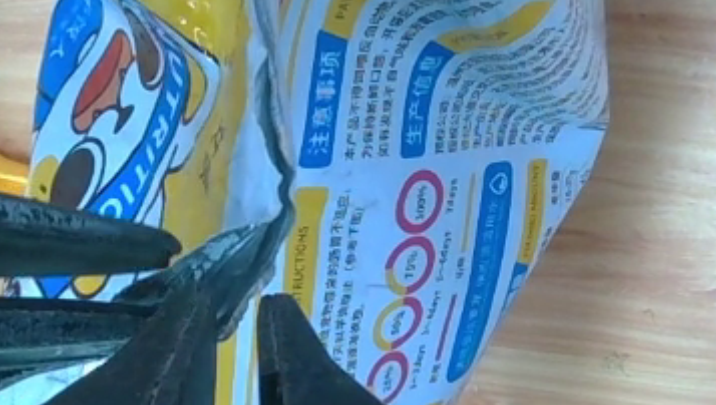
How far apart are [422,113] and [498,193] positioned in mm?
51

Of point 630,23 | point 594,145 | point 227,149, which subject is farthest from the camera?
point 630,23

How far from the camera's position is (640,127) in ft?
1.18

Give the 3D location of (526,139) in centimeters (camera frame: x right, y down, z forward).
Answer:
(4.8, -1.8, 25.6)

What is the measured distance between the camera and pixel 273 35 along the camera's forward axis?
6.34 inches

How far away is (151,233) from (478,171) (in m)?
0.12

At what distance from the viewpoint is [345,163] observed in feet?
0.67

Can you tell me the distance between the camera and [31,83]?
0.46 m

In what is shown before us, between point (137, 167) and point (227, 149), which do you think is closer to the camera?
point (227, 149)

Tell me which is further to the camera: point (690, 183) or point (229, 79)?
point (690, 183)

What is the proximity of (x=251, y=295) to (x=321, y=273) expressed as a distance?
56 millimetres

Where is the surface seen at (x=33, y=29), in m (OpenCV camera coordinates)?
(-0.176, -0.094, 0.449)

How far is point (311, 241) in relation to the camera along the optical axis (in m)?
0.20

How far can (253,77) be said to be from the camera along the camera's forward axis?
158 millimetres

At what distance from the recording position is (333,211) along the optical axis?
0.678 feet

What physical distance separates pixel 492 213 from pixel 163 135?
102mm

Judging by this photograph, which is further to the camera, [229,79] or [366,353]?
[366,353]

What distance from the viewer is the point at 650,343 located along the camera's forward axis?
0.39m

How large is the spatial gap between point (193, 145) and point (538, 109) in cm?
10.5

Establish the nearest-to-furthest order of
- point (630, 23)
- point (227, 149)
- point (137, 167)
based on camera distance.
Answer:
1. point (227, 149)
2. point (137, 167)
3. point (630, 23)

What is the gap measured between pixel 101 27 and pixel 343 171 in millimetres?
101

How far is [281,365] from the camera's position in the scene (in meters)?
0.10

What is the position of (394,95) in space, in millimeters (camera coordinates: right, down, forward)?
(8, -25, 206)
